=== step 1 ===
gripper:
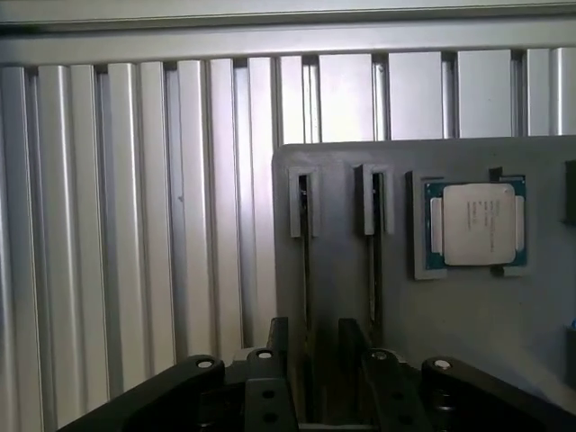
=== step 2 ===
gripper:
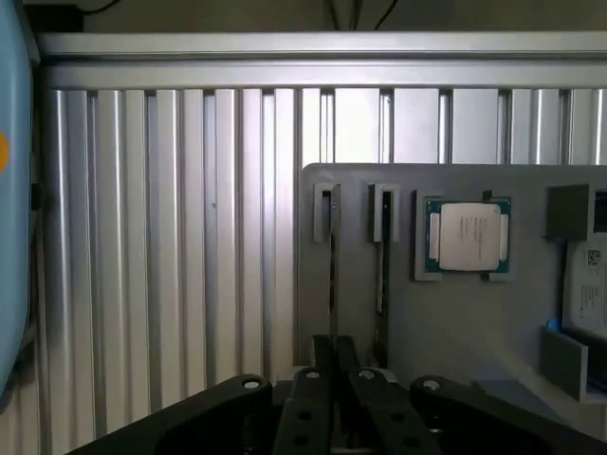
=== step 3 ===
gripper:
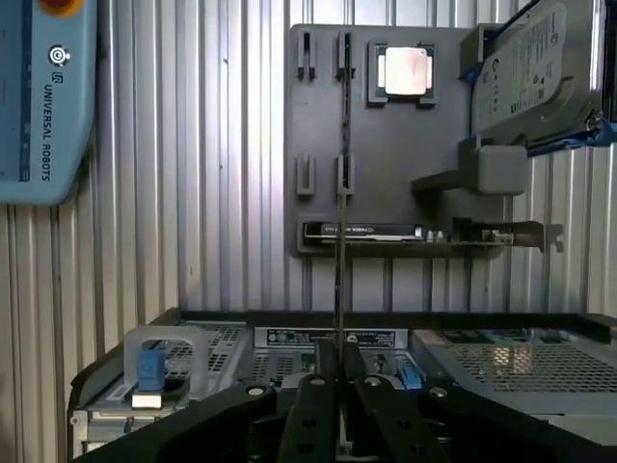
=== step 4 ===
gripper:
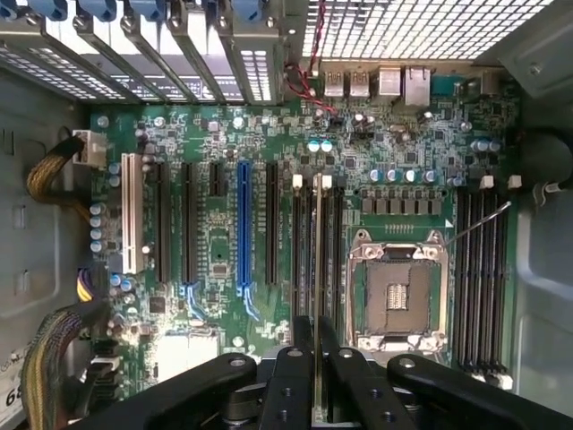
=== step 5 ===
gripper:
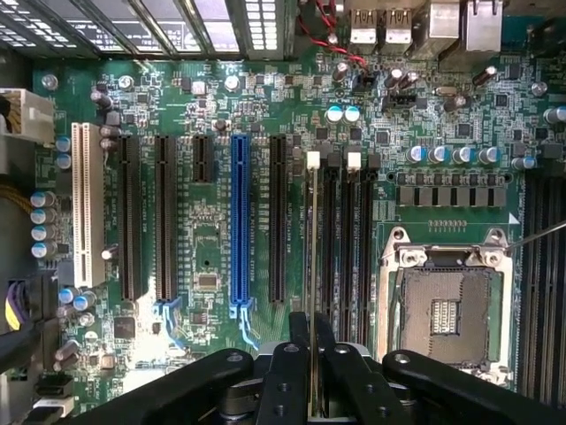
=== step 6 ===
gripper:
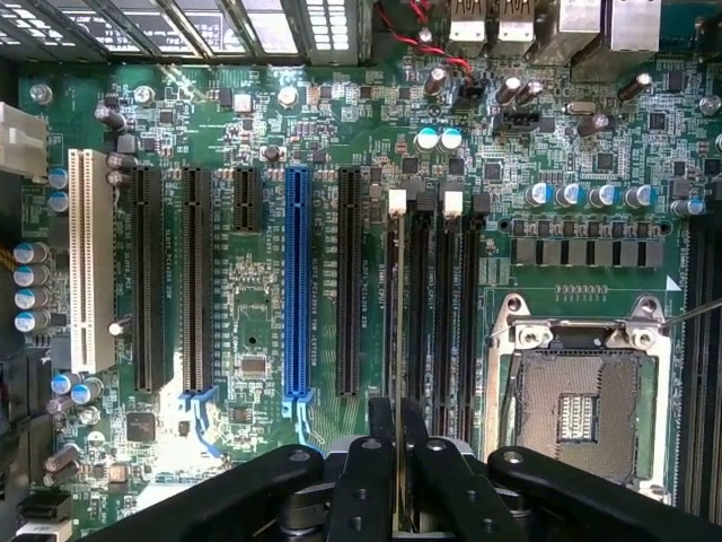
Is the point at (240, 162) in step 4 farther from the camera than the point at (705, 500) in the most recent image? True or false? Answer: True.
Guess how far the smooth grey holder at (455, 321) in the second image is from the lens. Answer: Roughly 0.243 m.
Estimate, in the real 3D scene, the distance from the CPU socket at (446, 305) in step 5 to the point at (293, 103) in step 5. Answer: Roughly 0.143 m.
